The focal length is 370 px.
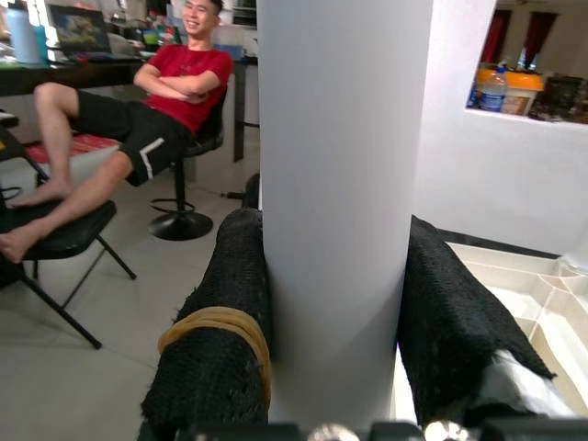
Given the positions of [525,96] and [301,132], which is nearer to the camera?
[301,132]

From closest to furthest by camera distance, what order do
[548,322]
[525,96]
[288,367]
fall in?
[288,367], [548,322], [525,96]

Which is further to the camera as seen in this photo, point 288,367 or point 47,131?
point 47,131

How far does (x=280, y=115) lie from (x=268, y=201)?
0.64 inches

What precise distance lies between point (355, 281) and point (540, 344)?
0.447m

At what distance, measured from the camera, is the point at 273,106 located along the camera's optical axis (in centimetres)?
6.5

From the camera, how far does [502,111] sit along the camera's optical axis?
43.03 inches

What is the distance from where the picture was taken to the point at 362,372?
0.247 feet

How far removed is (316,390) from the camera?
77 mm

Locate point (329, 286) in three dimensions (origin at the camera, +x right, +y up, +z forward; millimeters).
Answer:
(7, -13, 67)

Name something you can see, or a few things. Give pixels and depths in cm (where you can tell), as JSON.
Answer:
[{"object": "leg", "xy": [342, 211], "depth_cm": 6.3}, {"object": "person", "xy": [138, 120]}]

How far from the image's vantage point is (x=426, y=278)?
0.227 ft

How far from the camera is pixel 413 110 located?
0.065 m

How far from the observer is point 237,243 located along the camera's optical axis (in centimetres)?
8.0

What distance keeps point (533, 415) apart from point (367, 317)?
28mm

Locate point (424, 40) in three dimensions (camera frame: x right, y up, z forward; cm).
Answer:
(2.2, 2.9, 6.2)

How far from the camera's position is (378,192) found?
0.207ft
